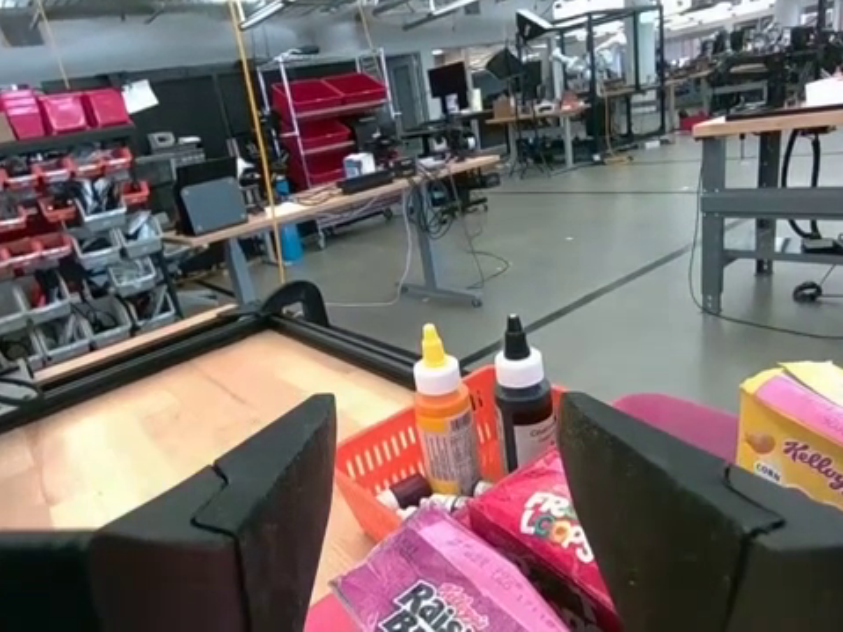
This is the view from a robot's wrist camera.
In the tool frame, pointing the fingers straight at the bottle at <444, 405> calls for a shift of 2 centimetres right and 11 centimetres down.
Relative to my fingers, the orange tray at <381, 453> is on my left.
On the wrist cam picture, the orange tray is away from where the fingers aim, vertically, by 15 centimetres down.
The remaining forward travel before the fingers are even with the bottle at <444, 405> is 20 centimetres.
